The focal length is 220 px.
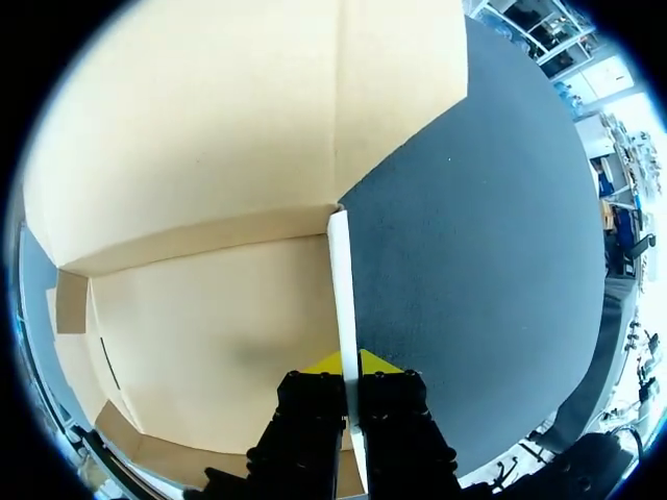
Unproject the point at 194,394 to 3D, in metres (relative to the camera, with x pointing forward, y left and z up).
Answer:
(0.099, 0.103, -0.084)

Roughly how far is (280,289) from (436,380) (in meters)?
0.11

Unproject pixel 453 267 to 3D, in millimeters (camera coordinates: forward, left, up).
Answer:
(115, -59, 0)

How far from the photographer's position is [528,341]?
131mm

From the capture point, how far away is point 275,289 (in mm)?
100

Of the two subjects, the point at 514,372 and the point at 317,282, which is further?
the point at 514,372

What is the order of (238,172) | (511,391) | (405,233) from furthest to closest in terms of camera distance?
(511,391)
(405,233)
(238,172)

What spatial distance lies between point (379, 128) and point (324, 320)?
10.3 cm

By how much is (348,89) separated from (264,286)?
11.7 cm

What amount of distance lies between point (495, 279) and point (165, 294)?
0.21 metres

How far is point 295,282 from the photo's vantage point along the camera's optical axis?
100 millimetres

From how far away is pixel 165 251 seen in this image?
3.63 inches

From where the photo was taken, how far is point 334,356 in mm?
87

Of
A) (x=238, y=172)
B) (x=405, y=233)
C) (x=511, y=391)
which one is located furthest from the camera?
(x=511, y=391)

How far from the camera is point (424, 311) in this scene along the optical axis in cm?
11.2

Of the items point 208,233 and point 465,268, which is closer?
point 208,233

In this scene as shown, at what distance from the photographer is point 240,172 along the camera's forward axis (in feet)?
0.29

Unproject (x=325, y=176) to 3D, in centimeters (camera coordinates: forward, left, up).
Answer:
(9.8, 1.1, 4.3)

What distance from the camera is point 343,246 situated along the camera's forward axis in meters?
0.07

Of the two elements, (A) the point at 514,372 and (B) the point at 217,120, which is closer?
(B) the point at 217,120

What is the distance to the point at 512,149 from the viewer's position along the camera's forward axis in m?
0.13

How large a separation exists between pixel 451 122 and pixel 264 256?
0.15m

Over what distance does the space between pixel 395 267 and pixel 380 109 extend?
3.42 inches
